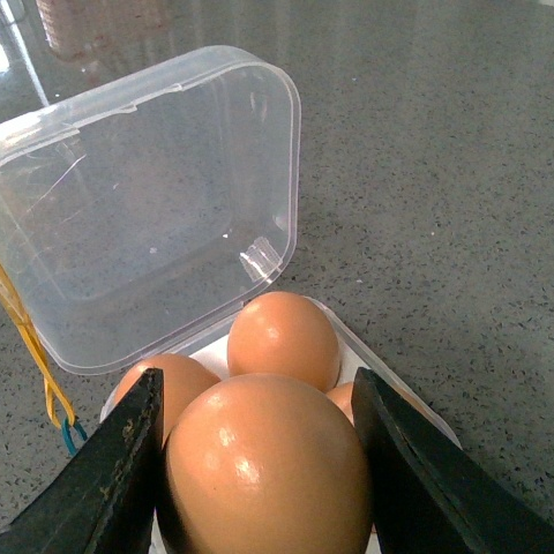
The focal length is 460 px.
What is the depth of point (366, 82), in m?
0.411
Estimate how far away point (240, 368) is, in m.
0.169
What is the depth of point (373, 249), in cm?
25.9
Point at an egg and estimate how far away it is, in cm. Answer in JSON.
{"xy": [269, 478], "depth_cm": 7.1}
